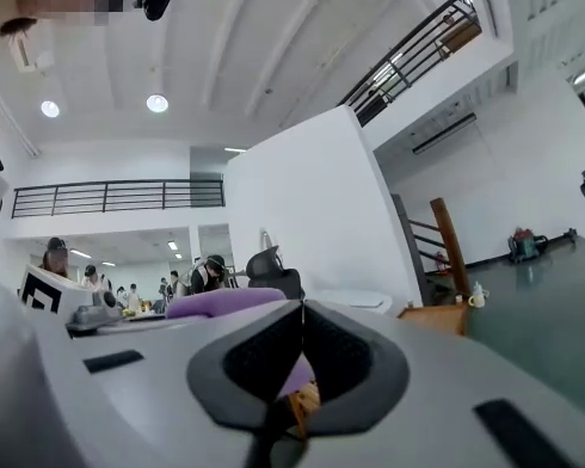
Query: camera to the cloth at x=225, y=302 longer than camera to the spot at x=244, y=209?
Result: No
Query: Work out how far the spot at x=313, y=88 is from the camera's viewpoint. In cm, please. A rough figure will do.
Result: 422 cm
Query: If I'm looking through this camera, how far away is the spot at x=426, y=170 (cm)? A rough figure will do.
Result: 254 cm
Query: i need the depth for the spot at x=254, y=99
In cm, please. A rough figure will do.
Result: 432 cm
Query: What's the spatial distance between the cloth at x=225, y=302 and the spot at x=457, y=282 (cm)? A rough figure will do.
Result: 236 cm
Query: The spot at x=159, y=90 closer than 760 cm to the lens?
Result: Yes
